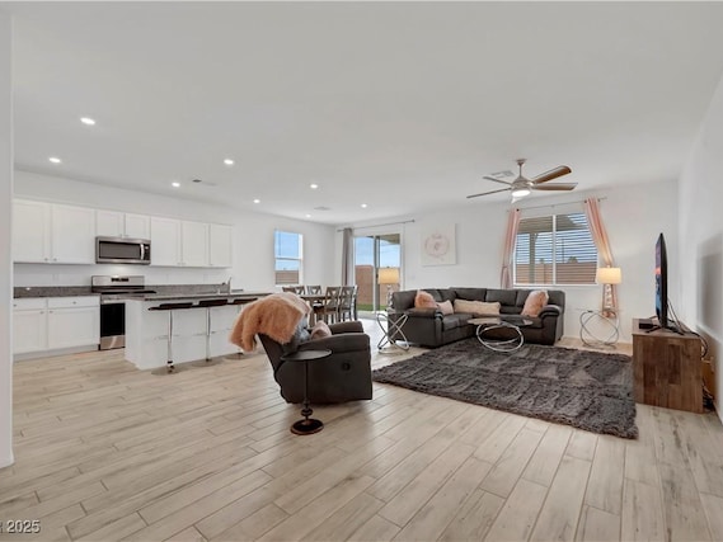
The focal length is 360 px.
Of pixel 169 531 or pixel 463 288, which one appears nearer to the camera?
pixel 169 531

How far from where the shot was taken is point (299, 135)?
3906 millimetres

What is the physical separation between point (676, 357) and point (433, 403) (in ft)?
6.90

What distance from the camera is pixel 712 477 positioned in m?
1.94

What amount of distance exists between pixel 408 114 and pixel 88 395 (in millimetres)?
4166

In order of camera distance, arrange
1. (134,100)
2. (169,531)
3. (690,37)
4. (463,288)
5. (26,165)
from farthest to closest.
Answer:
(463,288), (26,165), (134,100), (690,37), (169,531)

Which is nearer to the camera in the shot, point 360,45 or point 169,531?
point 169,531

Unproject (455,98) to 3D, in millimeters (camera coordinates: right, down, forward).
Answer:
(821, -1497, 3057)

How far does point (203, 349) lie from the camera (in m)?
5.06

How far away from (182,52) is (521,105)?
109 inches

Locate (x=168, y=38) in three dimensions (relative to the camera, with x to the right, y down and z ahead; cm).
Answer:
(-125, -151, 237)

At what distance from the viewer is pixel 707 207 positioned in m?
3.21

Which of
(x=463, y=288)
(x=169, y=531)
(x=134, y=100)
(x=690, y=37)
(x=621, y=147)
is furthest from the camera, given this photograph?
(x=463, y=288)

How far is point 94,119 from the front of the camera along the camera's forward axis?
358cm

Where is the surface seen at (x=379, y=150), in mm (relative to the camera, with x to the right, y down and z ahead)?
(228, -1475, 4350)

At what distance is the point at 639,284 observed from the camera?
5.82 m

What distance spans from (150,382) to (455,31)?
4404 mm

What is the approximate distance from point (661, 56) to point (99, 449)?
4.74 m

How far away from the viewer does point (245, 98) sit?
314cm

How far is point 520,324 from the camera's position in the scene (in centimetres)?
515

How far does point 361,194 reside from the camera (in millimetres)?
6633

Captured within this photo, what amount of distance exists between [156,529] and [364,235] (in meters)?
8.52

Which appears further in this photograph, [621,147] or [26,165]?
[26,165]
